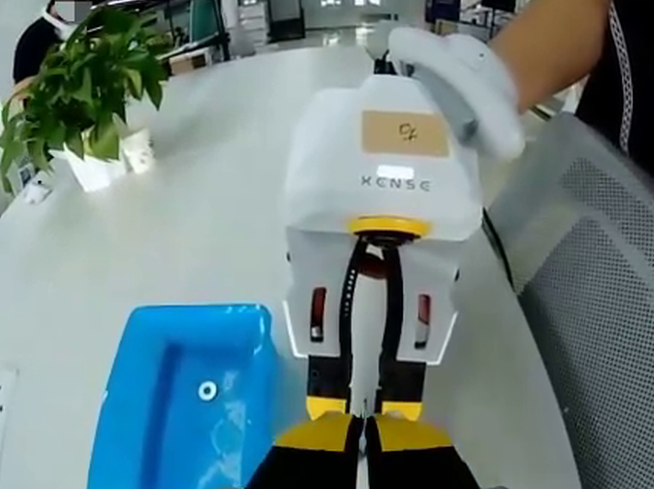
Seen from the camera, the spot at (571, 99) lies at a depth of 52.5 inches.
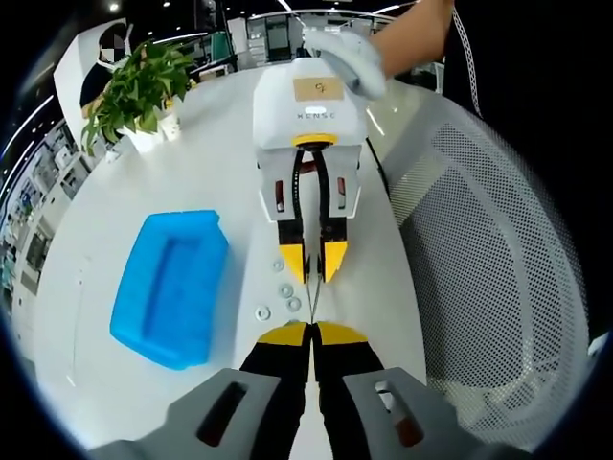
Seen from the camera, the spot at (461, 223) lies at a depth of 7.5 inches.
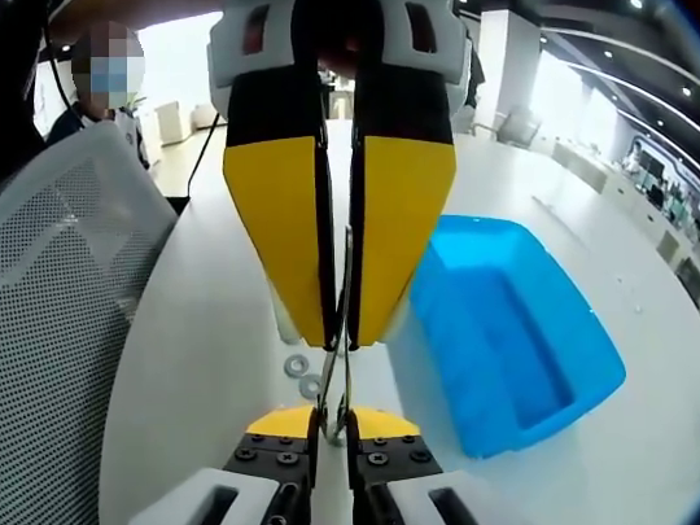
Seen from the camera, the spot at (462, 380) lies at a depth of 5.0 inches.
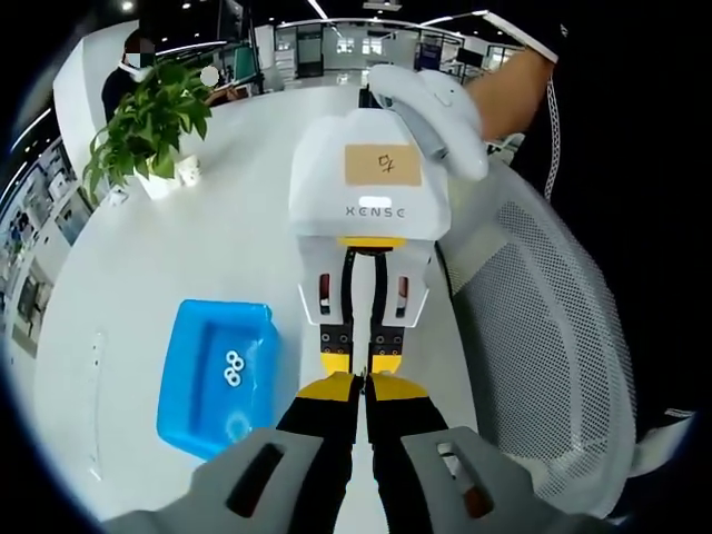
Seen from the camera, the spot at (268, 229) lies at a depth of 14.1 inches.
